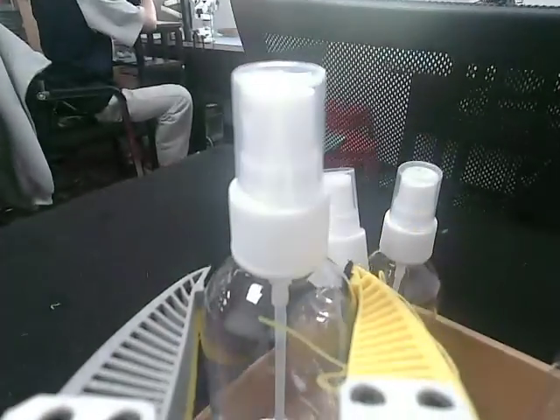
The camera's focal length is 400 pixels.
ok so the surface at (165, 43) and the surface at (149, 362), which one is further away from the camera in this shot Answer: The surface at (165, 43)
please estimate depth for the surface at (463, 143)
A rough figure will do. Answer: 39 centimetres
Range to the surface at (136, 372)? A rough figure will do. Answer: 8 centimetres
